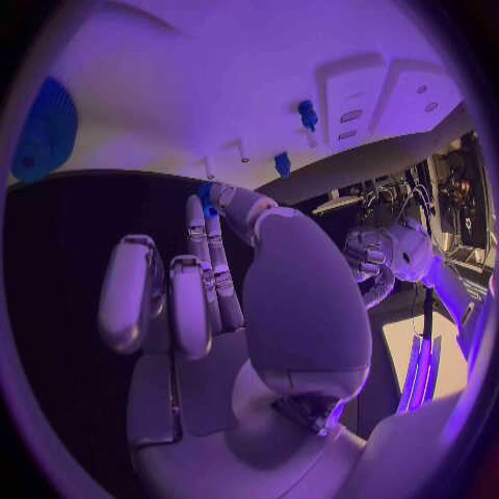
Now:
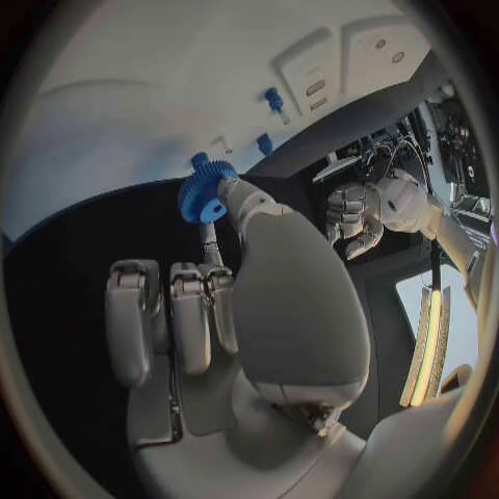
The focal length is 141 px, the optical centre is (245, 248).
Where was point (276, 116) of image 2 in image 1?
[302, 136]
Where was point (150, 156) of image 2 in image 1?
[154, 140]
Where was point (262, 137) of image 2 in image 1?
[280, 156]
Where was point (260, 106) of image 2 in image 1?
[290, 119]
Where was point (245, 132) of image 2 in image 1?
[267, 144]
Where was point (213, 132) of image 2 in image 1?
[233, 133]
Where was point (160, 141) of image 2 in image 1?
[169, 125]
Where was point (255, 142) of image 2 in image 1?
[272, 159]
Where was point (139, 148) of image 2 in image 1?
[143, 125]
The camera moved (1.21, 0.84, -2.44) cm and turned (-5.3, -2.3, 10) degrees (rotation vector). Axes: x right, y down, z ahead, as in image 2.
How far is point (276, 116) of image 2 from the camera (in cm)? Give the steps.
In image 1: (302, 136)
Lens distortion: too large to triangulate
Depth ≈ 14.8 cm
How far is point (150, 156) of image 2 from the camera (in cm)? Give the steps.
In image 1: (154, 140)
Lens distortion: too large to triangulate
Depth ≈ 10.7 cm
